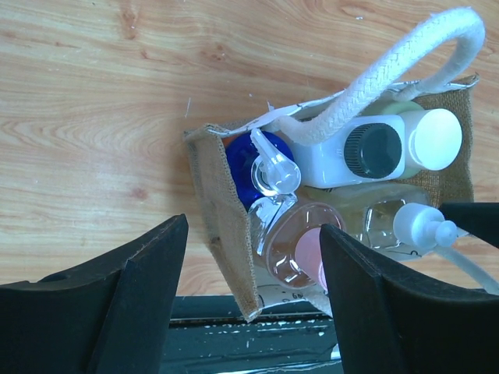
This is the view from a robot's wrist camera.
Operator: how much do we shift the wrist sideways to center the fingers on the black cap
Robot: 72 mm right
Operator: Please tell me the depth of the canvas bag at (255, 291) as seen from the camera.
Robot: around 203 mm
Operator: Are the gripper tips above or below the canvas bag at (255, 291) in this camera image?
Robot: above
